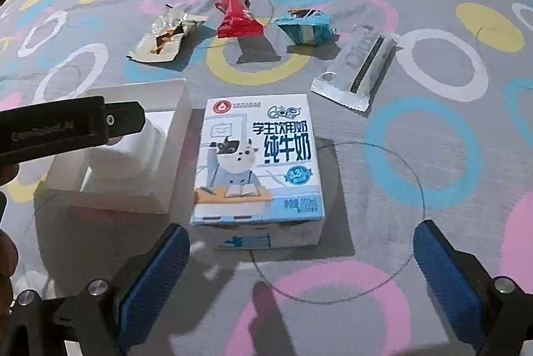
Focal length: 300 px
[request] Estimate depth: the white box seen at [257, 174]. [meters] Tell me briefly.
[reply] In camera coordinates, the white box seen at [257, 174] has a depth of 0.145m.
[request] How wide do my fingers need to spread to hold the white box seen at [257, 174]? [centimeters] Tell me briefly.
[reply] In reality, the white box seen at [257, 174] is 6.2cm wide.
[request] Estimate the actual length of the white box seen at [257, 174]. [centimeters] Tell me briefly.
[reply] The longest visible dimension of the white box seen at [257, 174] is 8.8cm.
